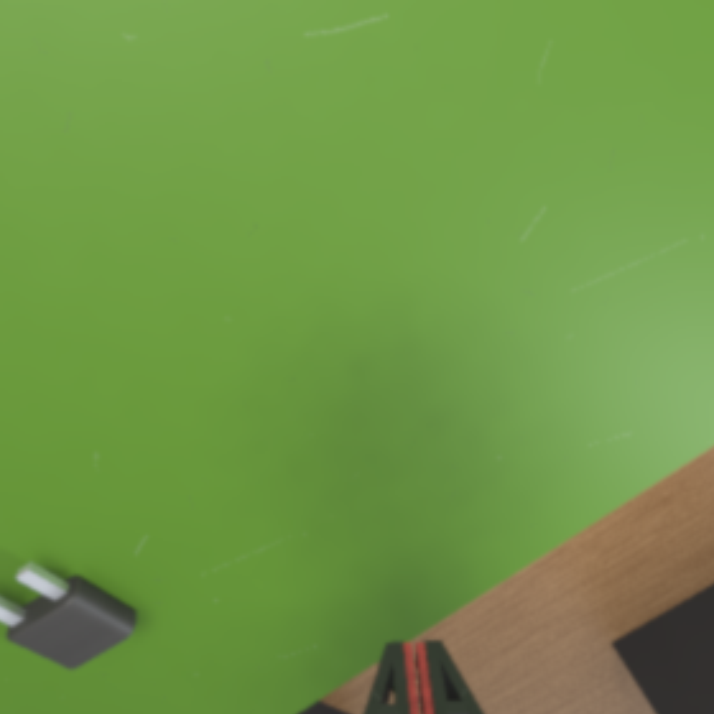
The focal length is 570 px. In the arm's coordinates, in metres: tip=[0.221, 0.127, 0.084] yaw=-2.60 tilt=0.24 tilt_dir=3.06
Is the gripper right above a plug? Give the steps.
Plug: pixel (62, 618)
Where the gripper would land: (342, 430)
Error right in the image: about -0.115 m
Error up in the image: about -0.057 m
Image right, in the arm's axes = (cos(yaw), sin(yaw)) = (cos(-2.60), sin(-2.60)) = (-0.857, -0.516)
Image up, in the arm's axes = (-sin(yaw), cos(yaw)) = (0.516, -0.857)
Move = error right * image right + error up * image up = -0.115 * (-0.857, -0.516) + (-0.057) * (0.516, -0.857) = (0.069, 0.108) m
New position = tip + move = (0.221, 0.127) + (0.069, 0.108) = (0.290, 0.235) m
Length of the move = sqrt(0.069^2 + 0.108^2) = 0.128 m
Lined up (within 0.02 m)? 0.128 >= 0.02, so no
